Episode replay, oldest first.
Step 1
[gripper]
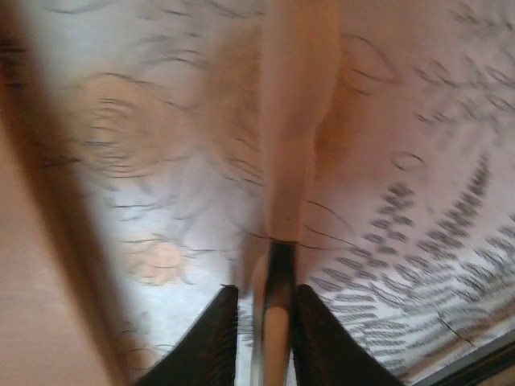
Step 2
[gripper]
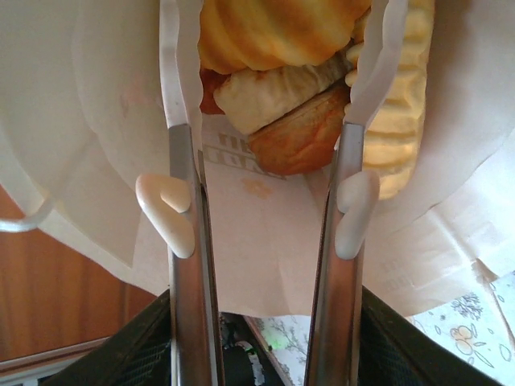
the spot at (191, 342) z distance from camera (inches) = 2.8
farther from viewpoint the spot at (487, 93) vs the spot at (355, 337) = spot at (487, 93)
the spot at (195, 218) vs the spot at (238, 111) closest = spot at (195, 218)
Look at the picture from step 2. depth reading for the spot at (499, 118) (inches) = 7.0
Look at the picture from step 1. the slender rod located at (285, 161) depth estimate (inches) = 3.2
